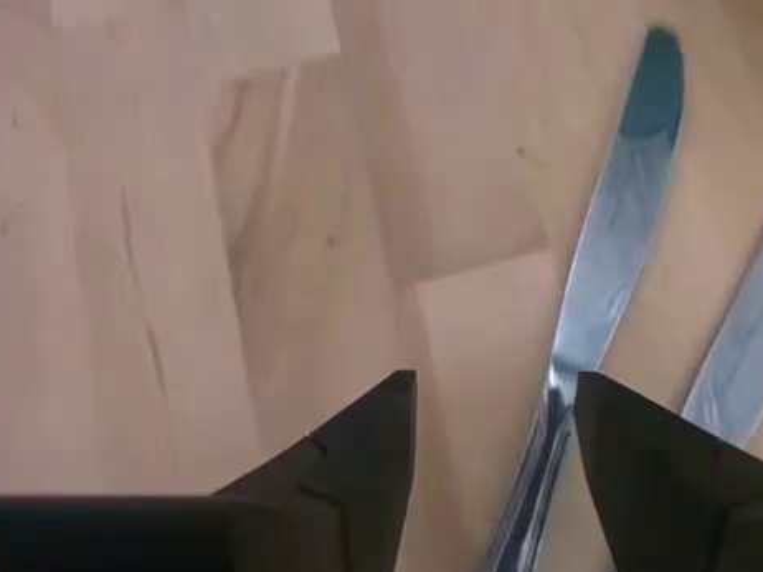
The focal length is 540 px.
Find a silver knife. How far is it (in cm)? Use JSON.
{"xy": [615, 240], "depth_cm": 15.4}
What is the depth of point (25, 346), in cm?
15.9
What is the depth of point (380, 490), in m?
0.075
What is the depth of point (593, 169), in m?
0.159
